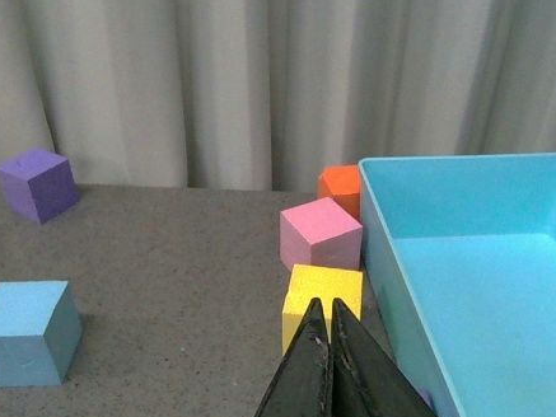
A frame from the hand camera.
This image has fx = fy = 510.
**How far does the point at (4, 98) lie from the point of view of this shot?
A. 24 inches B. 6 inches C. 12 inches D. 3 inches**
A

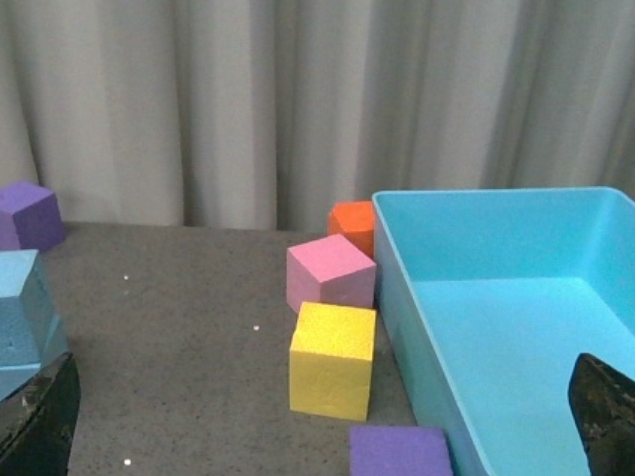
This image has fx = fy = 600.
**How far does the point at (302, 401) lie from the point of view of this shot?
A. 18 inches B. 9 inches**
A

